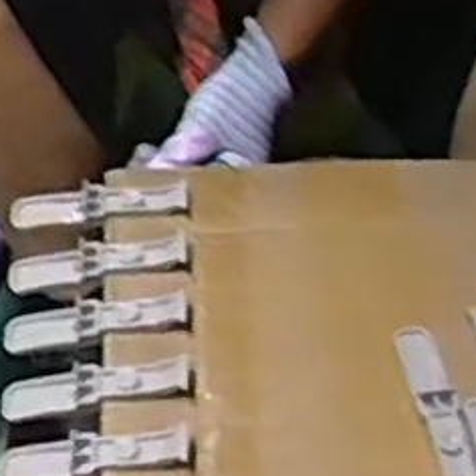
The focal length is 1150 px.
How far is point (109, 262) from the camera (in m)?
0.630
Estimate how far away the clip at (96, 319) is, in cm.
61.0
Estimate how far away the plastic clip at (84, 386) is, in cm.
58.7
